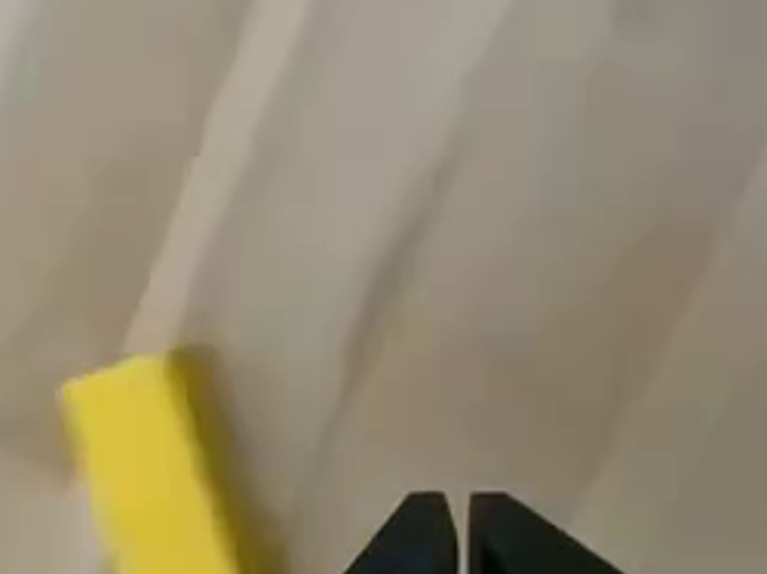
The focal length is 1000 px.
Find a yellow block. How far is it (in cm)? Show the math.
Location: (164, 535)
Endpoints: (112, 553), (237, 513)
Apparent size = √((237 - 112)² + (553 - 513)²) = 131 px
True size ≈ 2.6 cm
Distance from the camera = focal length × true size / apparent size = 1000 × 2.6 / 131 = 19.8 cm
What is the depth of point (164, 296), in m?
0.196
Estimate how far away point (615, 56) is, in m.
0.167
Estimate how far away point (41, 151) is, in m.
0.199
